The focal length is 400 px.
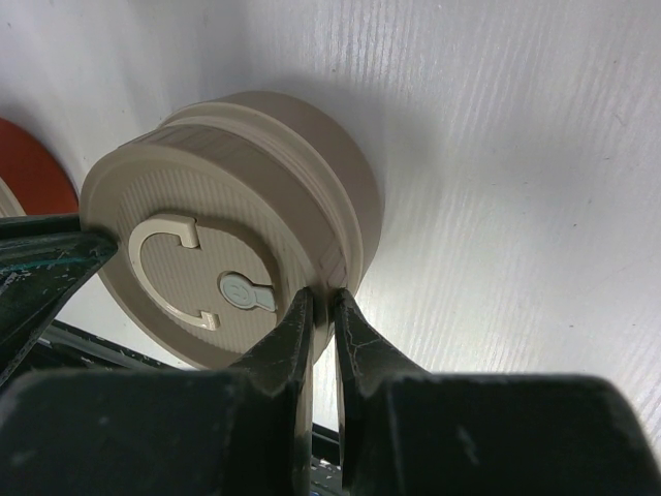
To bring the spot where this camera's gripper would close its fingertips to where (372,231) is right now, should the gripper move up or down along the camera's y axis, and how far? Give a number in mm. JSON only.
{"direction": "up", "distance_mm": 25}

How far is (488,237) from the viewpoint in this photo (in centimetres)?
18.2

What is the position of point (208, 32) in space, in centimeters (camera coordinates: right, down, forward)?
(-5.7, -10.1, 18.6)

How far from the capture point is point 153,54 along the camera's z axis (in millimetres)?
203

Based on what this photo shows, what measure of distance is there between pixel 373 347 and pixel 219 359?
0.114 m

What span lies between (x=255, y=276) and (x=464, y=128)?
0.102 metres

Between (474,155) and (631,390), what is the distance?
13.8 cm

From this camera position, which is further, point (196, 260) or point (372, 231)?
point (372, 231)

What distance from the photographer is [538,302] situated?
0.188 metres

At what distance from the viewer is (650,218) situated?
152mm

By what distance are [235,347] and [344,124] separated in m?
0.111

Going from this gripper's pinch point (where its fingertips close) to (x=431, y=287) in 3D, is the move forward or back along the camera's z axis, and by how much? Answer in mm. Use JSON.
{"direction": "forward", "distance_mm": 58}

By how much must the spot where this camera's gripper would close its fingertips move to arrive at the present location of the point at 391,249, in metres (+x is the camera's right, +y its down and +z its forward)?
(0.033, -0.017, 0.056)

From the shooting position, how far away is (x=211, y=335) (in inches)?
7.14

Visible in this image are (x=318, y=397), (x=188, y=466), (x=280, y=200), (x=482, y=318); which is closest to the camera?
(x=188, y=466)

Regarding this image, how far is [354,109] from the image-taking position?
0.580ft

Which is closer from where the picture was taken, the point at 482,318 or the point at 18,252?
the point at 18,252

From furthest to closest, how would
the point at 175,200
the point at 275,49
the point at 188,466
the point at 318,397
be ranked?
the point at 275,49 → the point at 175,200 → the point at 318,397 → the point at 188,466

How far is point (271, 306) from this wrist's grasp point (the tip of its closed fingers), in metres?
0.021

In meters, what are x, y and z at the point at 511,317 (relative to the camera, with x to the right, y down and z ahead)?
(0.089, 0.034, 0.197)

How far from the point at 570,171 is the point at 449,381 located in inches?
6.01

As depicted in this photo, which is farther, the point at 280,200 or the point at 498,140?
the point at 498,140

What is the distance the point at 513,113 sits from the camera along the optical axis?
153mm

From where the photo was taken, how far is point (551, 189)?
16.1cm

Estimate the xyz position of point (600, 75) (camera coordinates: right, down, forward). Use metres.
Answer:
(0.093, -0.059, 0.137)

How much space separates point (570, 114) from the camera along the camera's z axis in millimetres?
146

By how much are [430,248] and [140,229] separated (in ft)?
0.424
